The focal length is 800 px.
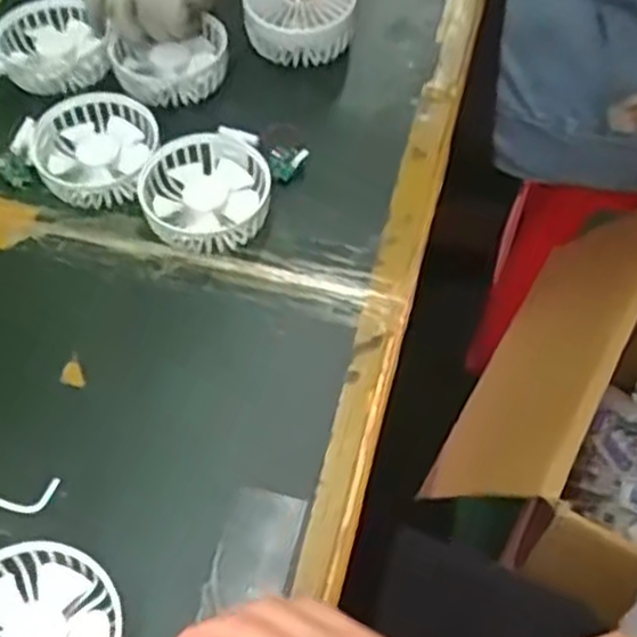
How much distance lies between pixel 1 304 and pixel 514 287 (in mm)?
946

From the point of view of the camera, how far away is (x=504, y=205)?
124.0 cm

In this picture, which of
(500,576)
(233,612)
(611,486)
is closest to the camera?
(233,612)

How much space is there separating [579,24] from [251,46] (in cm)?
36.9

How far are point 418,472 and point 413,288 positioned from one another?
2.756 feet

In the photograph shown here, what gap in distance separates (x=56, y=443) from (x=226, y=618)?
0.179 meters

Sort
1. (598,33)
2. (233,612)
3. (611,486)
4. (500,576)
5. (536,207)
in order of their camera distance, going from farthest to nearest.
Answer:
(536,207)
(611,486)
(598,33)
(500,576)
(233,612)

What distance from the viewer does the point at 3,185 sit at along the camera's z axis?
1.942ft

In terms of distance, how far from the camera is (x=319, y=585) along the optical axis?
43.3 cm

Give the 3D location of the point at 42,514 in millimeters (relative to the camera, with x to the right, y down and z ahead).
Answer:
(-161, 114, 456)

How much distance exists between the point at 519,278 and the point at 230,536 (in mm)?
947

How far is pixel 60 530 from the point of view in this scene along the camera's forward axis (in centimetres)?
45.5

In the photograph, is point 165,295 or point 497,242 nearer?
point 165,295

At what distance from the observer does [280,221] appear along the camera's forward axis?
0.568 metres

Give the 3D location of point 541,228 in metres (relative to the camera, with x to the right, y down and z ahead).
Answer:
(0.338, -0.134, 1.245)

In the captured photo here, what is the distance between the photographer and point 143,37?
634 mm

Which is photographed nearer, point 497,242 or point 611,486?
point 611,486

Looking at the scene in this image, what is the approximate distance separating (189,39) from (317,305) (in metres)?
0.251

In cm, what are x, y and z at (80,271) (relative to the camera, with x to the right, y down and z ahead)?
(-16.2, -3.1, 54.8)

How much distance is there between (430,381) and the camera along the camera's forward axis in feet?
4.390

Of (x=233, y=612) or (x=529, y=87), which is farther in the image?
(x=529, y=87)

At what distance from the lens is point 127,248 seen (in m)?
0.562

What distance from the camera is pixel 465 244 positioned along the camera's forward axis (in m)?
1.289
